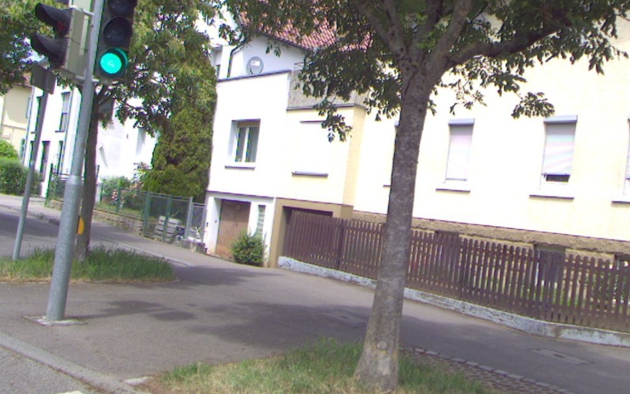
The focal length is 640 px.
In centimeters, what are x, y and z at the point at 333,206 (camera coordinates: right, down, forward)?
(58, 25, 1848)

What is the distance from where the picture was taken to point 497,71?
572 centimetres

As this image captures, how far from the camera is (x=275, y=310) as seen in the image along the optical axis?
361 inches

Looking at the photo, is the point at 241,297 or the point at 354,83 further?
the point at 241,297

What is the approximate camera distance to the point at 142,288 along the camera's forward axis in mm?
9571

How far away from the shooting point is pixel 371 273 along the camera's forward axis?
1362 centimetres

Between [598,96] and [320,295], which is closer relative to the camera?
[320,295]

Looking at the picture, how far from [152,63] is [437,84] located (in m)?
5.44

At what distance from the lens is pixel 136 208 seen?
1093 inches

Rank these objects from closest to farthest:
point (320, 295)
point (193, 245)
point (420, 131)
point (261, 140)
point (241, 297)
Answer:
1. point (420, 131)
2. point (241, 297)
3. point (320, 295)
4. point (193, 245)
5. point (261, 140)

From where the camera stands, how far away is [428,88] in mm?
5428

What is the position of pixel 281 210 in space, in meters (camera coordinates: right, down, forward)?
(-1.01, 0.40, 20.49)

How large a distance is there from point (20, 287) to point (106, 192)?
845 inches

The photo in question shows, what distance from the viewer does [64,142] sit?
3898 centimetres

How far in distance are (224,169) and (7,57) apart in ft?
25.0

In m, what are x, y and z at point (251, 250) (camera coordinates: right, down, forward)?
(-1.91, 1.61, 20.40)

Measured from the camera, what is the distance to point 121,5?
22.1 ft

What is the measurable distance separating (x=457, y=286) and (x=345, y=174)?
7.22 m

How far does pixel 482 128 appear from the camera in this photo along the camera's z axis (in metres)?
15.2

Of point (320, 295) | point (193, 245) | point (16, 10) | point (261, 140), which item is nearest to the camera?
point (16, 10)

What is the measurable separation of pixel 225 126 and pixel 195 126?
41.0 inches

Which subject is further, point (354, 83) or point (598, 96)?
point (598, 96)

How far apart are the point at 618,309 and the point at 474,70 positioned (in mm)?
5799
